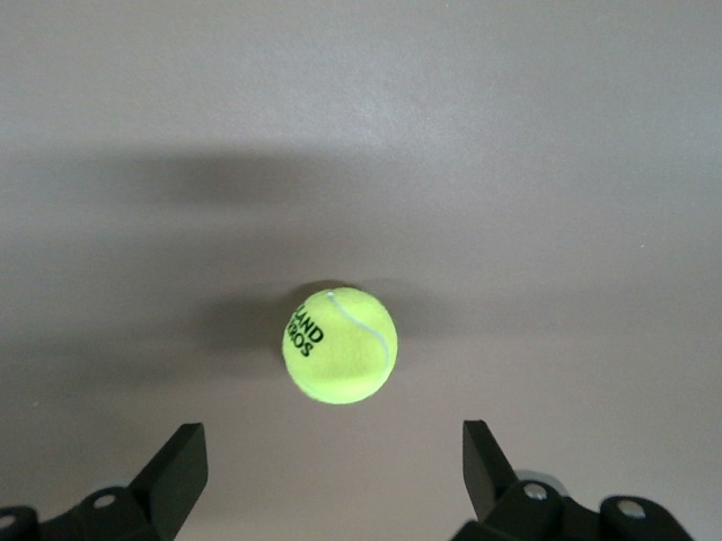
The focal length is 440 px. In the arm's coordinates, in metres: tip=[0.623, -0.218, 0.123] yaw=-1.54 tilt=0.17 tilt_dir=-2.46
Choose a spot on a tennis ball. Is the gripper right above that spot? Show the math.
Tennis ball: pixel (340, 337)
Where the gripper would land: (327, 352)
Offset right in the image ≈ 0.007 m
Offset up in the image ≈ 0.007 m
Image right, in the arm's axes = (cos(yaw), sin(yaw)) = (cos(-1.54), sin(-1.54)) = (0.031, -1.000)
Image up, in the arm's axes = (-sin(yaw), cos(yaw)) = (1.000, 0.031)
Move = offset right × image right + offset up × image up = 0.007 × (0.031, -1.000) + 0.007 × (1.000, 0.031) = (0.007, -0.007) m
Target = tip + move = (0.623, -0.218) + (0.007, -0.007) = (0.630, -0.225) m
Distance to move = √(0.007² + (-0.007)²) = 0.010 m
Lined up (within 0.02 m)? 0.010 < 0.02, so yes
